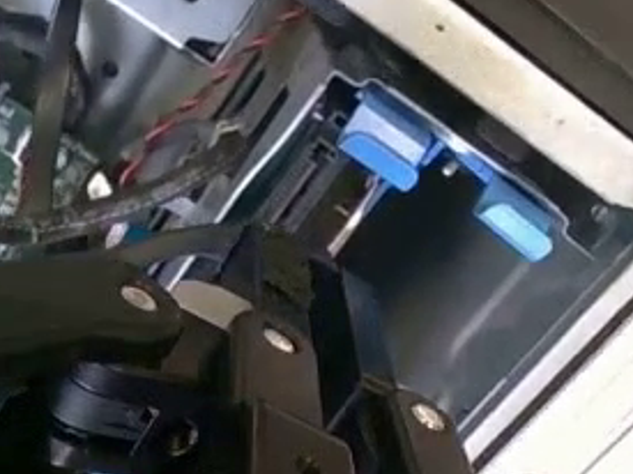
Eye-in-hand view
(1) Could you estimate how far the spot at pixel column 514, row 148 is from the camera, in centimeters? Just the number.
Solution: 17.7
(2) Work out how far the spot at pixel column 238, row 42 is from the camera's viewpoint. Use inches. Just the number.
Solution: 9.0
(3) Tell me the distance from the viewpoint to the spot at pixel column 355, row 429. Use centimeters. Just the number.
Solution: 12.5
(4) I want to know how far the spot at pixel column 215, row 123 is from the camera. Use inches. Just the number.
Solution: 9.0
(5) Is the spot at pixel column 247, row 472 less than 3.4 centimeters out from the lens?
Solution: Nope
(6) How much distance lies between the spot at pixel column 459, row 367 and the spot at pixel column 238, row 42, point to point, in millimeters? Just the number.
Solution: 96
